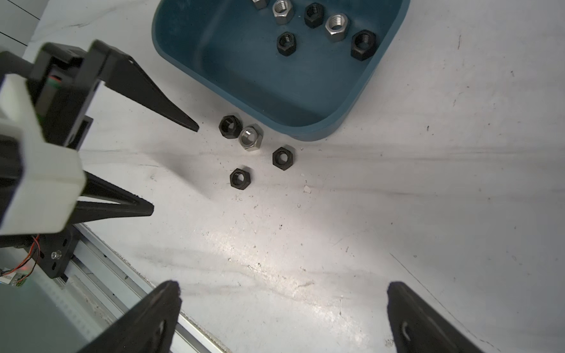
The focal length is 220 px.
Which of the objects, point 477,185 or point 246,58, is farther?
point 246,58

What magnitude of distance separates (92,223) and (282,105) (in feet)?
1.03

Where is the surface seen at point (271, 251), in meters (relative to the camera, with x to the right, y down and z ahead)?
(-0.011, 0.075, 0.234)

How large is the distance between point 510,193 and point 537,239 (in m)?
0.04

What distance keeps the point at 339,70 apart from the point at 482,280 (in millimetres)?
227

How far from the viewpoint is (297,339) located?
0.21m

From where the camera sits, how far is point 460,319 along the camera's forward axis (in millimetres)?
182

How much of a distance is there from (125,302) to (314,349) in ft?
0.79

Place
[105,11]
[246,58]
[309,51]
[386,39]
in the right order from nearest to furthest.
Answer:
[386,39], [309,51], [246,58], [105,11]

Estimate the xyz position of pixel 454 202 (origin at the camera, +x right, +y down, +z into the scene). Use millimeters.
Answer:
(155, 22, 194)

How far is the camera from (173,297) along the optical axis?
0.09 metres

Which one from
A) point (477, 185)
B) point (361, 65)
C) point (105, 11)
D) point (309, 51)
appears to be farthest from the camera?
point (105, 11)

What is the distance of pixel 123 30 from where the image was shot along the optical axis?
35.2 centimetres

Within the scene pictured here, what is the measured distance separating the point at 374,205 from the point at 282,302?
0.13 meters

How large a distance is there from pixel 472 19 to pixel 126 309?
49.6 centimetres

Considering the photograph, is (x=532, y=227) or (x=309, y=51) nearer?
(x=532, y=227)

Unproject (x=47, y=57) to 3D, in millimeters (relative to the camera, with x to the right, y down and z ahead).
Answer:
(-139, -66, 126)

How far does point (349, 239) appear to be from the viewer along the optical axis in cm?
21.4

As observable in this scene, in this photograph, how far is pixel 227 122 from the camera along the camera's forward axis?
26.5 centimetres

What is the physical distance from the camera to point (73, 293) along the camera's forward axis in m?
0.30

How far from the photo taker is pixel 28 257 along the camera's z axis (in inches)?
12.52

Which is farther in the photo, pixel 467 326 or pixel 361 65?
pixel 361 65

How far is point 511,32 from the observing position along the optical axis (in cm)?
19.8
